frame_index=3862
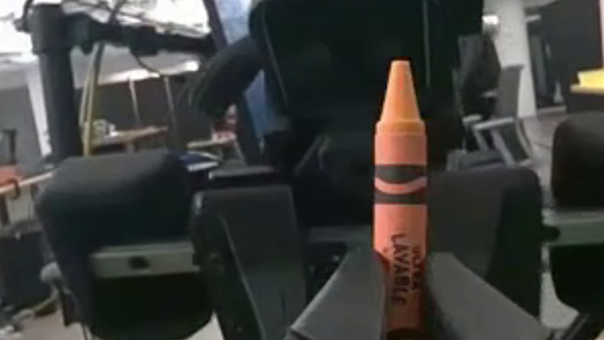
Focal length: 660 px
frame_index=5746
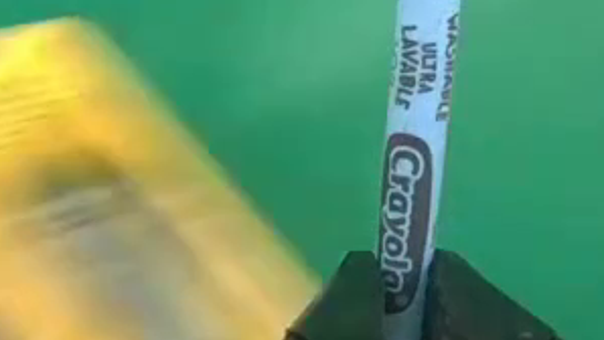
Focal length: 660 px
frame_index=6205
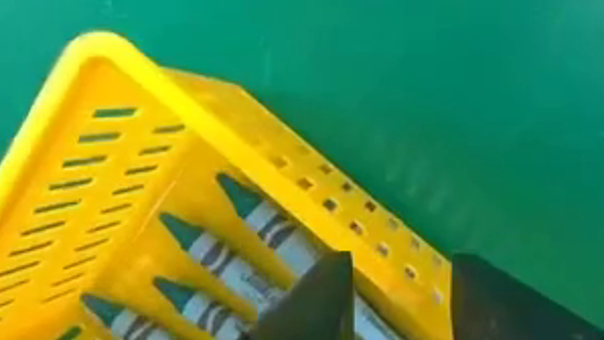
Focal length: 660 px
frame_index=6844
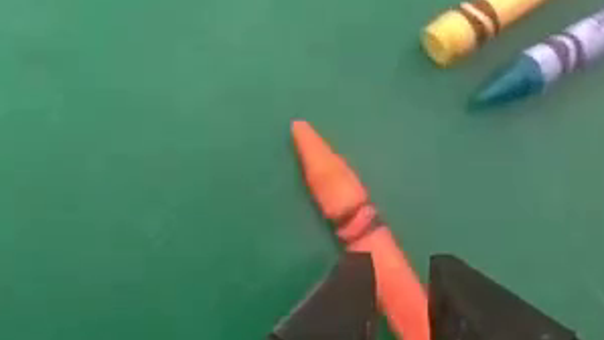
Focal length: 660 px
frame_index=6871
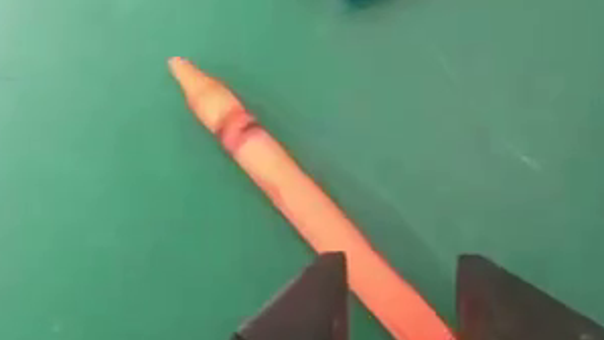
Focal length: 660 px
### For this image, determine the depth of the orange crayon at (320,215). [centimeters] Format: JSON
{"result_cm": 12.6}

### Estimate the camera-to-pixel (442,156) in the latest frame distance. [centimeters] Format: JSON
{"result_cm": 12.9}

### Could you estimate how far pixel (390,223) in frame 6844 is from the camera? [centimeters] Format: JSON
{"result_cm": 12.8}

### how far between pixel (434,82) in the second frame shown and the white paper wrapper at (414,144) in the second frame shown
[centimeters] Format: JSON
{"result_cm": 0.9}

